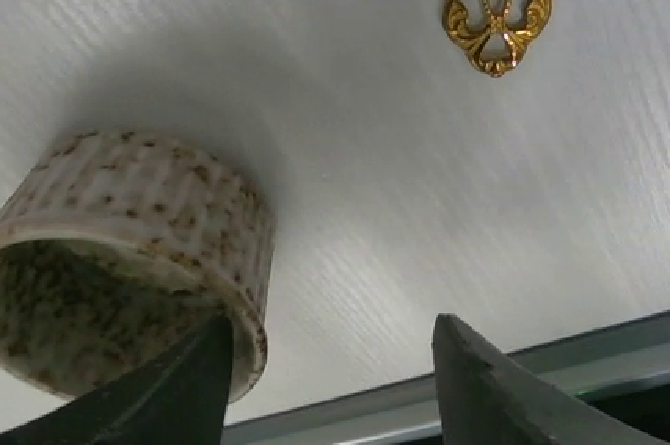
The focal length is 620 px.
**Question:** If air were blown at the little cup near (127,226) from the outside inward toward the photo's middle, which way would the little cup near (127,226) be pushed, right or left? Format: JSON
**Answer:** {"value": "right"}

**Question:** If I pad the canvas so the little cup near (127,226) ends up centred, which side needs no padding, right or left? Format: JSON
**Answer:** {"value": "right"}

